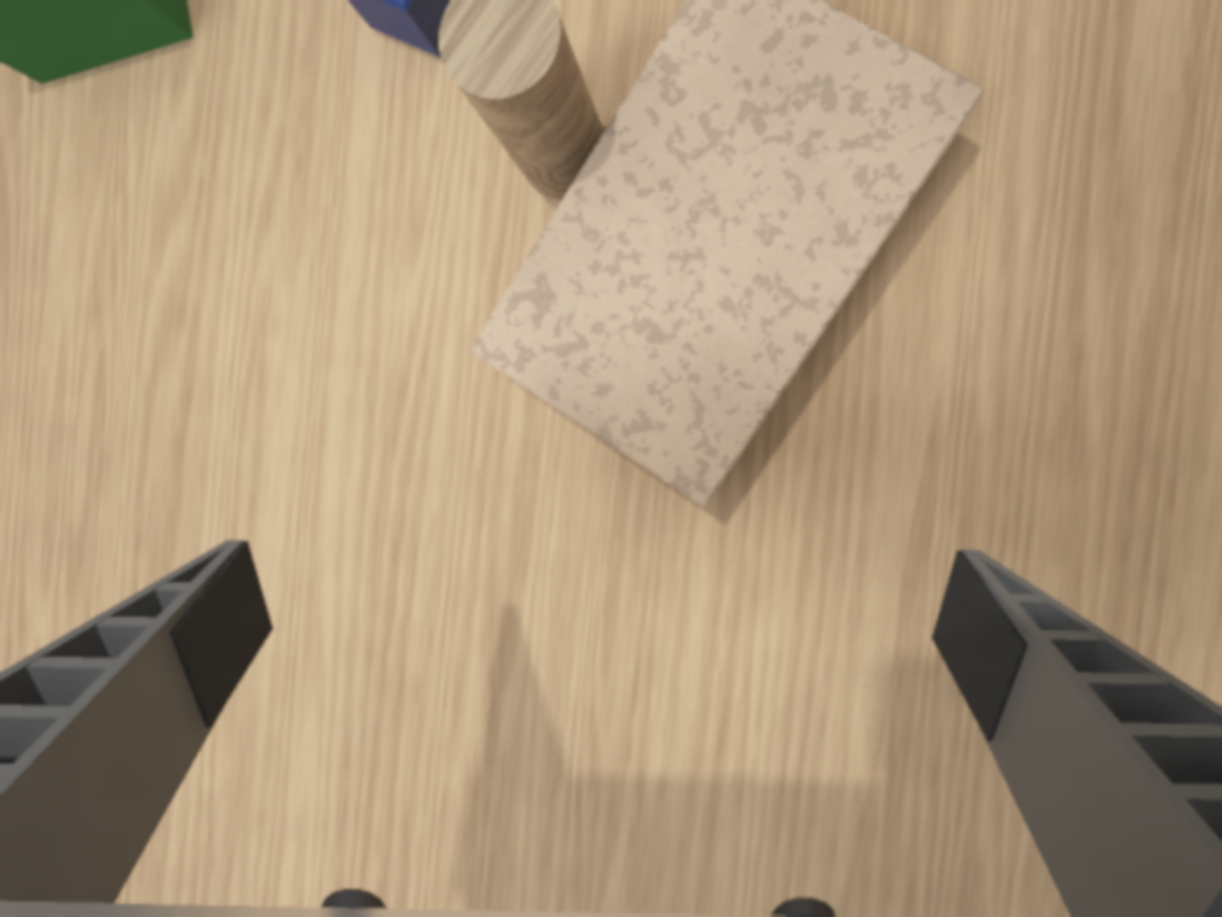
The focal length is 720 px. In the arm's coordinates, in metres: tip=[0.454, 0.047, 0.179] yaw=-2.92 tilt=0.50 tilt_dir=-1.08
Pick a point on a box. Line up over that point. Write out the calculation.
Box: pixel (722, 228)
Where the gripper would land: (655, 528)
Error right in the picture ≈ 0.018 m
Error up in the picture ≈ 0.074 m
Picture right, in the arm's axes = (cos(yaw), sin(yaw)) = (cos(-2.92), sin(-2.92)) = (-0.976, -0.220)
Picture up, in the arm's axes = (-sin(yaw), cos(yaw)) = (0.220, -0.976)
Move = error right * picture right + error up * picture up = 0.018 * (-0.976, -0.220) + 0.074 * (0.220, -0.976) = (-0.001, -0.076) m
Target = tip + move = (0.454, 0.047) + (-0.001, -0.076) = (0.453, -0.029) m
Length of the move = sqrt((-0.001)^2 + (-0.076)^2) = 0.076 m
Lined up already (within 0.02 m)? 0.076 >= 0.02, so no
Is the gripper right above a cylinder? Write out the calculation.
Cylinder: pixel (524, 85)
Where the gripper would land: (655, 528)
Error right in the picture ≈ -0.021 m
Error up in the picture ≈ 0.093 m
Picture right, in the arm's axes = (cos(yaw), sin(yaw)) = (cos(-2.92), sin(-2.92)) = (-0.976, -0.220)
Picture up, in the arm's axes = (-sin(yaw), cos(yaw)) = (0.220, -0.976)
Move = error right * picture right + error up * picture up = -0.021 * (-0.976, -0.220) + 0.093 * (0.220, -0.976) = (0.041, -0.086) m
Target = tip + move = (0.454, 0.047) + (0.041, -0.086) = (0.495, -0.039) m
Length of the move = sqrt(0.041^2 + (-0.086)^2) = 0.095 m
Lined up (within 0.02 m)? 0.095 >= 0.02, so no
